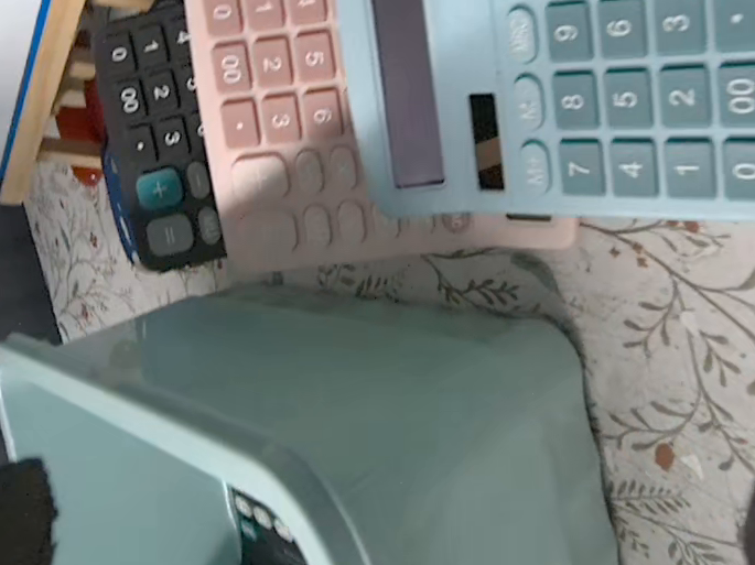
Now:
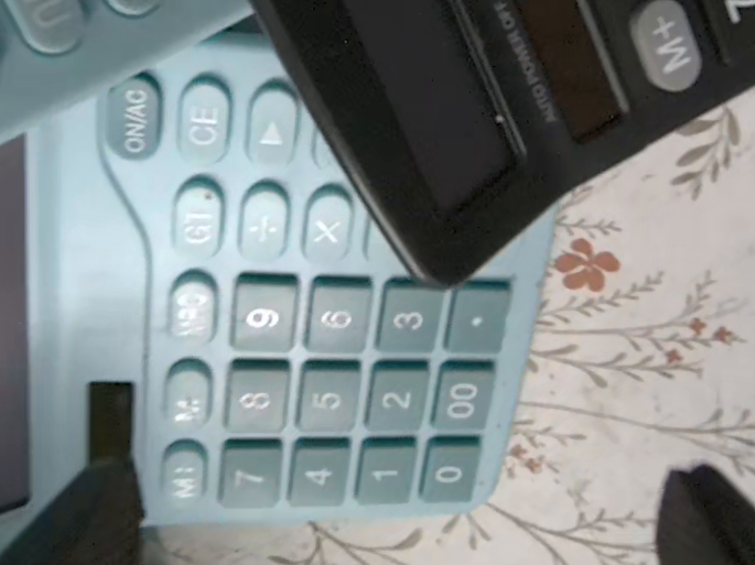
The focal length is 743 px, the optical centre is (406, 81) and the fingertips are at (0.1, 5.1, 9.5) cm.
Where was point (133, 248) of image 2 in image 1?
out of view
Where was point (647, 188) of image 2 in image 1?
out of view
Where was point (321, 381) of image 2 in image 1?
[618, 83]
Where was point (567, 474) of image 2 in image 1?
out of view
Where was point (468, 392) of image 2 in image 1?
[746, 87]
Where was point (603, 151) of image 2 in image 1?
out of view
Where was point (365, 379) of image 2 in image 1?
[655, 83]
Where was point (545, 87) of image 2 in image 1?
out of view
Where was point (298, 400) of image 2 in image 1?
[605, 103]
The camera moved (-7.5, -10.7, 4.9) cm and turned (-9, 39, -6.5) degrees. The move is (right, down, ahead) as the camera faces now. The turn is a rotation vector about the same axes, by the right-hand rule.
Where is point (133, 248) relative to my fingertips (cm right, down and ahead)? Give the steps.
Match in image 1: out of view, so can't triangulate
Depth: about 16.0 cm
Right of the camera: about -5.9 cm
Down from the camera: about 3.4 cm
Offset = (right, down, depth) - fingertips = (-5.9, 3.4, 16.0) - (0.1, 5.1, 9.5) = (-6.0, -1.7, 6.5) cm
Between the fingers? no
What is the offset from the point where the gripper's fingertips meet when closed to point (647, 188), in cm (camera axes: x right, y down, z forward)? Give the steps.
Match in image 1: out of view, so can't triangulate
Depth: about 18.7 cm
Right of the camera: about 6.1 cm
Down from the camera: about 2.5 cm
Offset = (right, down, depth) - fingertips = (6.1, 2.5, 18.7) - (0.1, 5.1, 9.5) = (6.0, -2.6, 9.2) cm
Between the fingers? no
